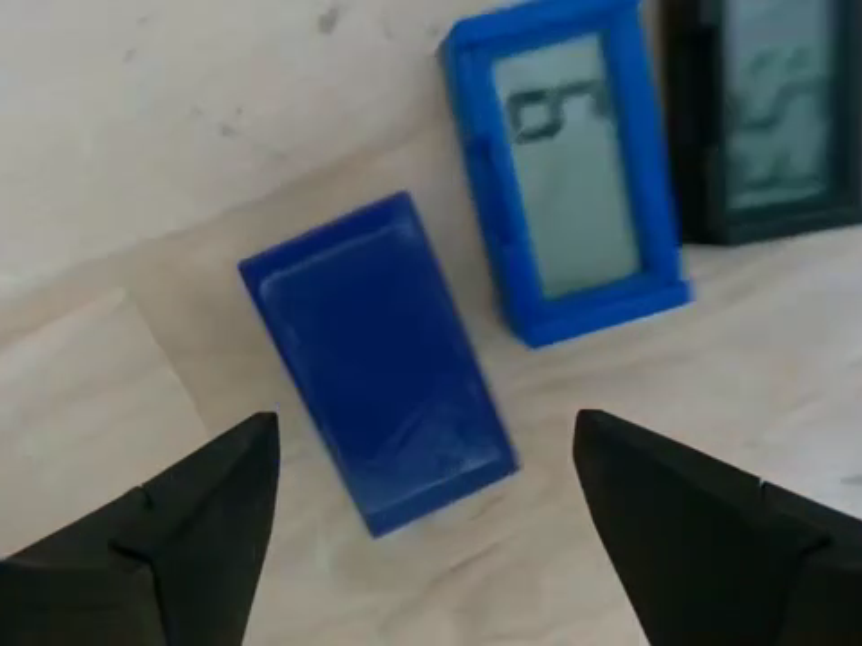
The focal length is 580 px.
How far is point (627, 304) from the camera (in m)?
0.124
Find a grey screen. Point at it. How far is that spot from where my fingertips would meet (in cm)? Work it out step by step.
Where the fingertips would meet: at (425, 430), depth ≈ 11.0 cm
Grey screen: at (564, 180), depth ≈ 12.1 cm
Ahead = object depth - fingertip depth = 12.1 - 11.0 = 1.1 cm
Right of the fingertips ≈ 3.0 cm
Down from the fingertips ≈ -5.0 cm
Straight-line distance = √(ahead² + right² + down²) = √(1.1² + 3.0² + (-5.0)²) = 5.9 cm
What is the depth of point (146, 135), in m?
0.126
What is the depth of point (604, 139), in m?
0.120
